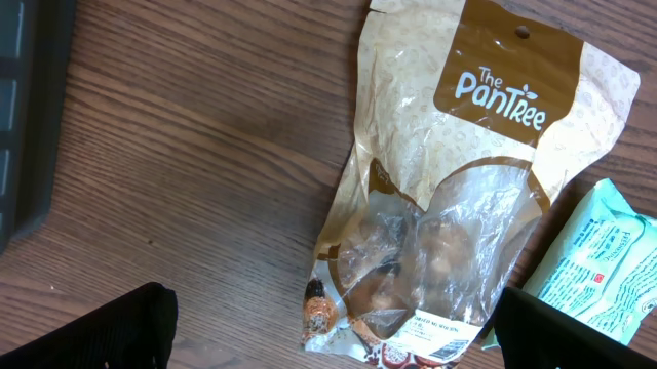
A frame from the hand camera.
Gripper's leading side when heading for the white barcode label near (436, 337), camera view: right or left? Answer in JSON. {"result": "right"}
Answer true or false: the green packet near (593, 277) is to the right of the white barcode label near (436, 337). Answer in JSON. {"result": "true"}
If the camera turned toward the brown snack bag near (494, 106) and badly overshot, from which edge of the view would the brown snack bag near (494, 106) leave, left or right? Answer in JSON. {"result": "left"}
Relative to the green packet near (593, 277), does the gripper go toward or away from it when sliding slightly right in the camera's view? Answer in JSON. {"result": "toward"}
